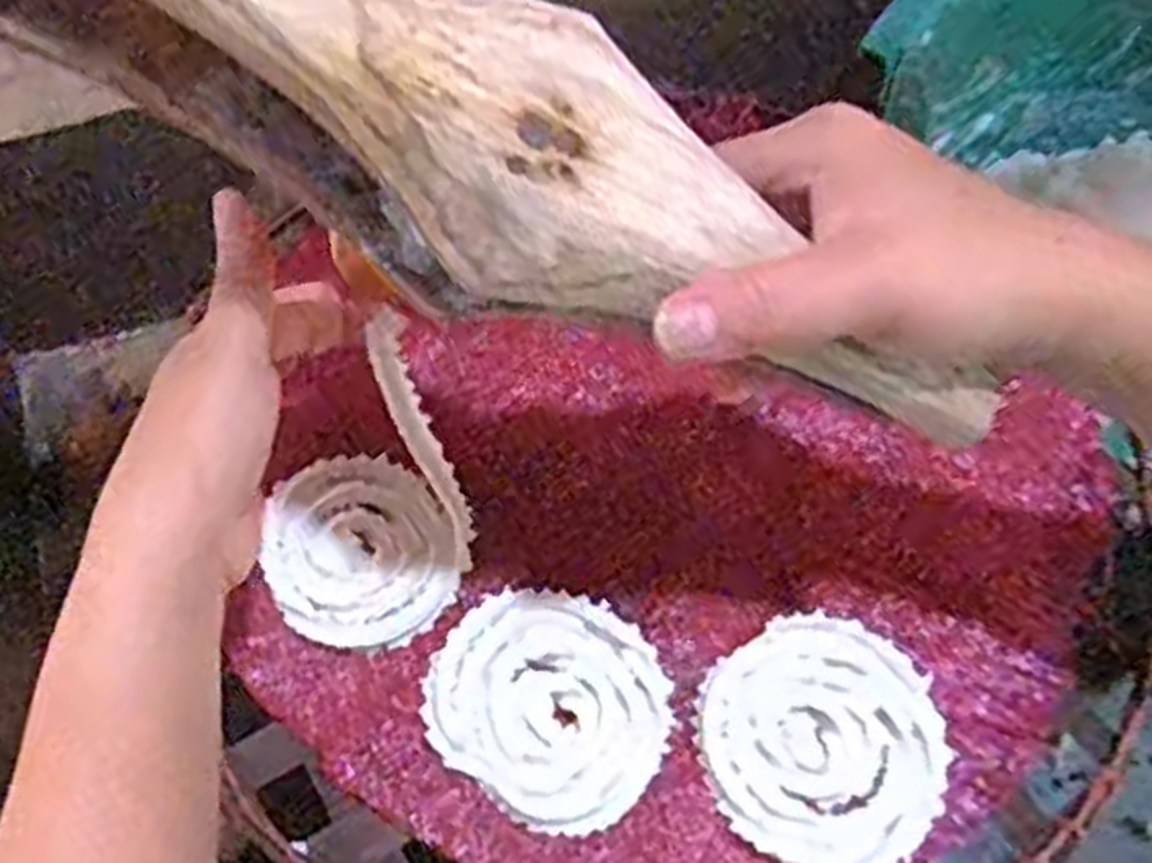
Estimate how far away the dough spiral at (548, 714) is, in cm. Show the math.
Endpoints: (420, 714), (673, 714)
Real size ≈ 8.9 cm
Size in the image = 673 − 420 = 253 px
Focal length ≈ 1160 px
Depth = focal length × real size / size in the image = 1160 × 8.9 / 253 = 40.8 cm
